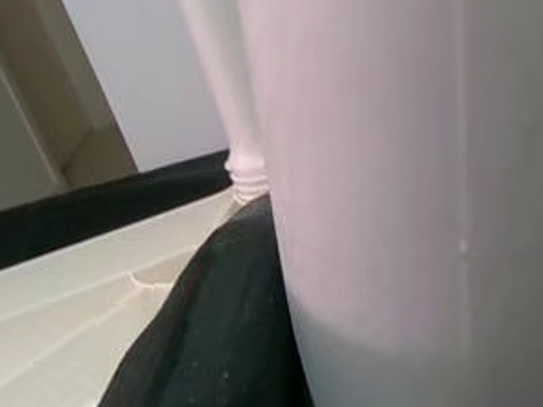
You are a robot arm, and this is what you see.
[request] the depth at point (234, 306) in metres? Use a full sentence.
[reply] Along the camera's viewing axis, point (234, 306) is 0.067 meters out.
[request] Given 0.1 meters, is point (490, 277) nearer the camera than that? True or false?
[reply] true
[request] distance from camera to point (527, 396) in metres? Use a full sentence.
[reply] Seen from the camera, point (527, 396) lies at a depth of 0.060 meters.
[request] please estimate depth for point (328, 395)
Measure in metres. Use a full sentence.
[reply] Point (328, 395) sits 0.068 meters from the camera.
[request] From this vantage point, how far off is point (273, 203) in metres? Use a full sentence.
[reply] From the viewpoint of this photo, point (273, 203) is 0.067 meters away.
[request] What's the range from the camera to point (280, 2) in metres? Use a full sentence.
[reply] In this image, the depth of point (280, 2) is roughly 0.057 meters.
